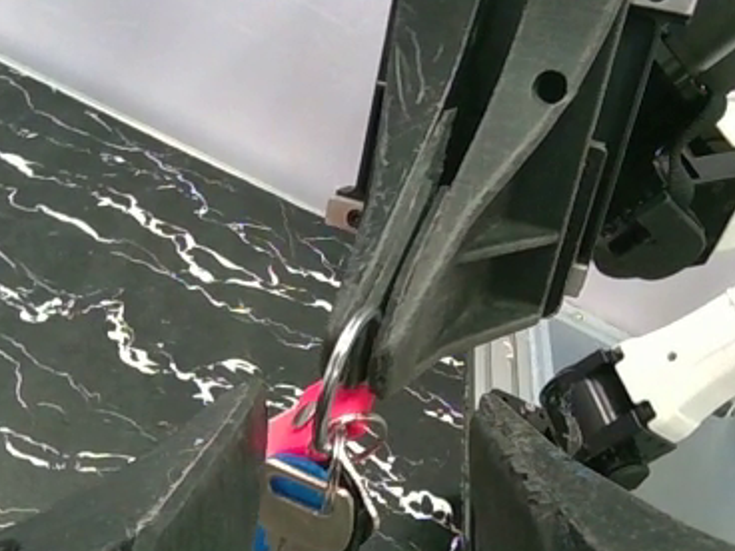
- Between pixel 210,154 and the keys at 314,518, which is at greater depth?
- Probably pixel 210,154.
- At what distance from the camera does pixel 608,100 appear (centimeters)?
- It's roughly 21.6 cm from the lens.
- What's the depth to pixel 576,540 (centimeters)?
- I'd say 7.8 cm.
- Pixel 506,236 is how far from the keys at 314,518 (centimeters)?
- They're about 8.2 cm apart.
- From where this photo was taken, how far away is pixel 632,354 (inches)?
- Somewhere near 20.8 in.
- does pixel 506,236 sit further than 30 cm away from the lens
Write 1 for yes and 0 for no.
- 0
